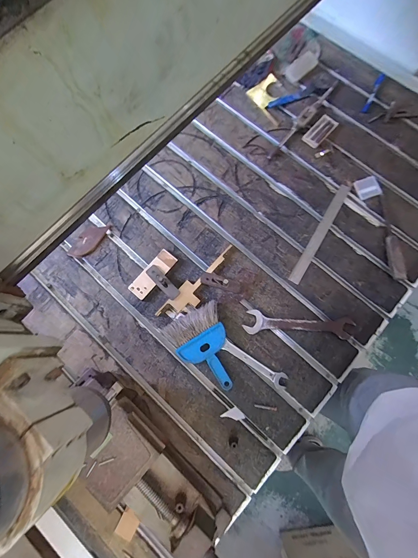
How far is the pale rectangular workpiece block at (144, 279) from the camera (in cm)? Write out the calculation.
Edges: (170, 253), (134, 295)
Actual span across the view ≈ 13.6 cm
Apparent span = √((170 - 134)² + (295 - 253)²) = 55 px
Focal length ≈ 270 px
Depth = focal length · actual span / apparent span = 270 · 13.6 / 55 = 66.8 cm
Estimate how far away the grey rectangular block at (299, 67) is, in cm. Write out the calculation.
Edges: (286, 79), (315, 55)
Actual span across the view ≈ 11.0 cm
Apparent span = √((315 - 286)² + (79 - 55)²) = 38 px
Depth = focal length · actual span / apparent span = 270 · 11.0 / 38 = 78.2 cm
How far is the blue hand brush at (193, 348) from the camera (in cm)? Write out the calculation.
Edges: (190, 311), (227, 391)
Actual span across the view ≈ 20.1 cm
Apparent span = √((227 - 190)² + (391 - 311)²) = 88 px
Depth = focal length · actual span / apparent span = 270 · 20.1 / 88 = 61.7 cm
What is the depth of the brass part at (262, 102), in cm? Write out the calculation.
Edges: (247, 91), (278, 125)
Actual span across the view ≈ 13.3 cm
Apparent span = √((278 - 247)² + (125 - 91)²) = 46 px
Depth = focal length · actual span / apparent span = 270 · 13.3 / 46 = 78.1 cm
